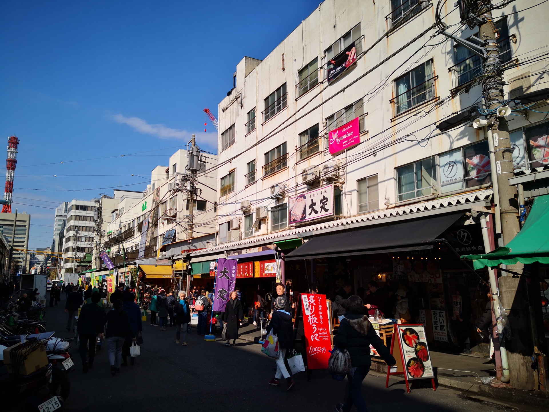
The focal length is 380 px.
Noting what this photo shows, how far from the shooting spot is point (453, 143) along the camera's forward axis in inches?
449

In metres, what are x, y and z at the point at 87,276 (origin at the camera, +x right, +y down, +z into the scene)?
(-29.13, 11.03, 59.66)

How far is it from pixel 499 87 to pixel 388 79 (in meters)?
6.28

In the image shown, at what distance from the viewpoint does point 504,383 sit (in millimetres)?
7090

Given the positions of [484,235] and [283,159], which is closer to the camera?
[484,235]

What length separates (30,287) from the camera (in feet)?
99.6

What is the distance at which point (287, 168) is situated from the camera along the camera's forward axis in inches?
755

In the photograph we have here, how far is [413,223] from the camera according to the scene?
437 inches

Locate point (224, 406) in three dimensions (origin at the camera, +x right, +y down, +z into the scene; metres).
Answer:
(-0.81, 3.27, 6.26)

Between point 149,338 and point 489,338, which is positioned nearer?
point 489,338

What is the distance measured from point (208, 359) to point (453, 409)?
6.32m

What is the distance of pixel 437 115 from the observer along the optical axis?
39.3ft

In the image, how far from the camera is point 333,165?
16.1 m

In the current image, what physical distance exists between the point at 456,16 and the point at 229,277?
12250 millimetres

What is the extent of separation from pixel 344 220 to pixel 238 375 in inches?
284

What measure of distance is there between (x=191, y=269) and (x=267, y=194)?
851 cm

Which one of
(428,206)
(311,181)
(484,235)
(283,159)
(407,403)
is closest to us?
(407,403)

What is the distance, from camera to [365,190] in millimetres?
14508

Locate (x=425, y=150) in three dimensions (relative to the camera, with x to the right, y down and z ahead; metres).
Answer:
(4.83, -1.77, 12.27)

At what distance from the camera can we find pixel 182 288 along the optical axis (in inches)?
1077

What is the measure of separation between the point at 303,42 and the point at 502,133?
13528 millimetres

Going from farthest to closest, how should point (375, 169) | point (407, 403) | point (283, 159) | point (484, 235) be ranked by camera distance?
point (283, 159) → point (375, 169) → point (484, 235) → point (407, 403)

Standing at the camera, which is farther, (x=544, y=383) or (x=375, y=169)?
(x=375, y=169)
